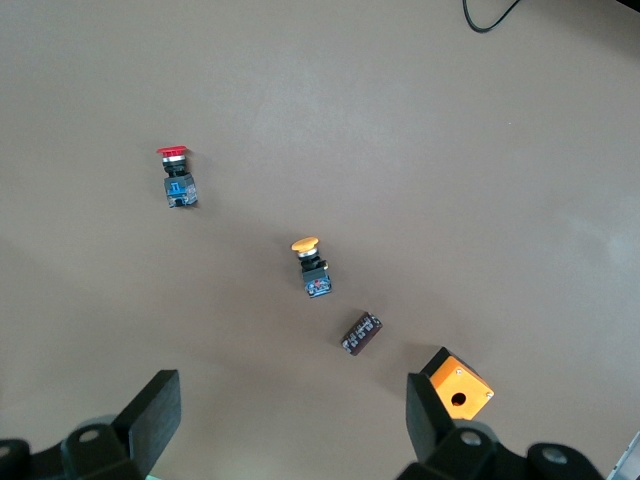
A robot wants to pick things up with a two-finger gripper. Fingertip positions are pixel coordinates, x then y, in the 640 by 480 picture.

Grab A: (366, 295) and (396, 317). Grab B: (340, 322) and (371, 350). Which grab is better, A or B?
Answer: B

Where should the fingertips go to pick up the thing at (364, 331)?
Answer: [[346, 316], [377, 343]]

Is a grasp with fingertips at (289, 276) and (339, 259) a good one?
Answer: Yes

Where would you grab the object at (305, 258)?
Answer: [[294, 271], [332, 258]]

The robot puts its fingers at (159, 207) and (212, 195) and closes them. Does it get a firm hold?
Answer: Yes

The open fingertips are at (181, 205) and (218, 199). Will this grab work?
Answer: No

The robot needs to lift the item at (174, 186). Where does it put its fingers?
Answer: [[162, 179], [199, 174]]

